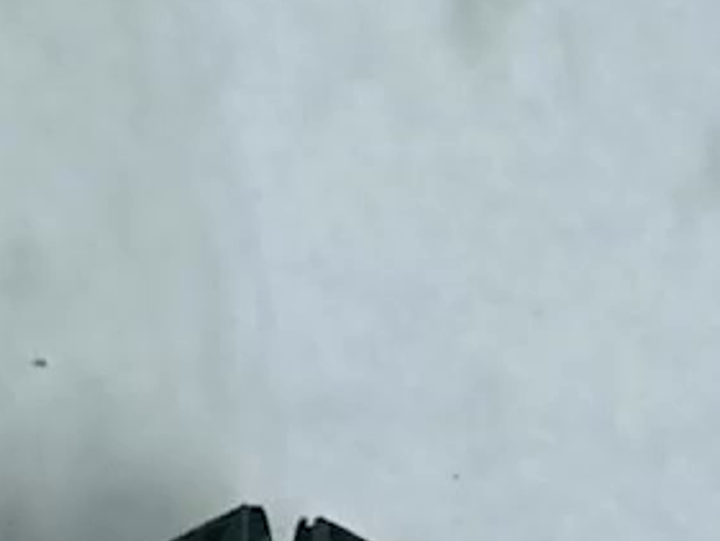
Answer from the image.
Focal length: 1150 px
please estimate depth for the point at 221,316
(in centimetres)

14.0

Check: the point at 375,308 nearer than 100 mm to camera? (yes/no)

no

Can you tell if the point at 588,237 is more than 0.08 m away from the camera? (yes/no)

yes

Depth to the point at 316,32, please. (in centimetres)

14.8

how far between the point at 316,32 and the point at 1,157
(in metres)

0.042

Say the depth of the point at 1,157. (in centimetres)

13.4

